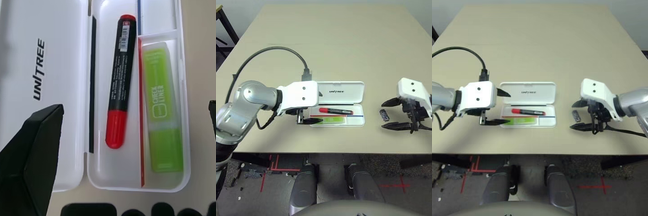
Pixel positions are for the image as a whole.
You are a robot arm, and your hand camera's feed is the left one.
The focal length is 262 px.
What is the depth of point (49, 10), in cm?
23.8
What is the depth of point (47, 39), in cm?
23.2
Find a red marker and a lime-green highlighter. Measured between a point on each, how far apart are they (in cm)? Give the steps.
Red marker: at (121, 81), depth: about 23.5 cm
Lime-green highlighter: at (162, 104), depth: about 22.5 cm
Gap in the image plane: about 4.1 cm
Depth gap = 23.5 - 22.5 = 1.0 cm
Distance = sqrt(gap in the image plane^2 + depth gap^2) = sqrt(4.1^2 + 1.0^2) = 4.2 cm
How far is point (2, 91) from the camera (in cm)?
19.5
